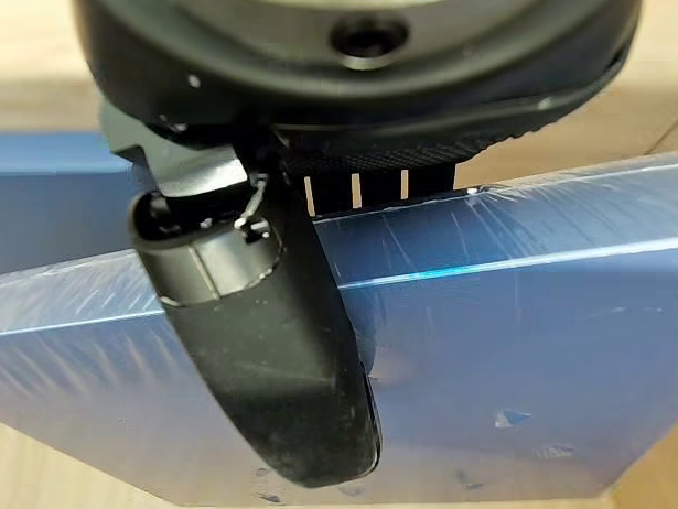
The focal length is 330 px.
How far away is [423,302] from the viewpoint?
3.36 inches

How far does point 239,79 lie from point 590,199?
85mm

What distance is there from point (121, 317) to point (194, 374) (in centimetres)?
3.1

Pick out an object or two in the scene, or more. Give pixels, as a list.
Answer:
- blue folder [514,354]

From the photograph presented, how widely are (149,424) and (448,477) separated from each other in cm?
16.7

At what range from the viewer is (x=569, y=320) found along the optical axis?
0.089 m

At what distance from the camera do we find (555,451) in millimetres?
162

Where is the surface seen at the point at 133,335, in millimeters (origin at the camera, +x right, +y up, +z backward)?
(-61, -24, -99)

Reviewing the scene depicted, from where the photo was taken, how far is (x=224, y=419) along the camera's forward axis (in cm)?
13.9

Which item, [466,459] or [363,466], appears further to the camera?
[466,459]

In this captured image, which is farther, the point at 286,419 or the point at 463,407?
the point at 463,407

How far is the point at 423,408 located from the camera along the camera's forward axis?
0.128 meters

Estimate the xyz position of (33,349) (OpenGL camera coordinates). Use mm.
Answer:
(-99, -31, -106)

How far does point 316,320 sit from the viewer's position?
2.58 inches

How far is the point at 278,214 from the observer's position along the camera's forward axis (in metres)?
0.061

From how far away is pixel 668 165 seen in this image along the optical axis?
8.6cm

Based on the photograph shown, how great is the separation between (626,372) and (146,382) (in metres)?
0.163

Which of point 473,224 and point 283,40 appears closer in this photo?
point 283,40
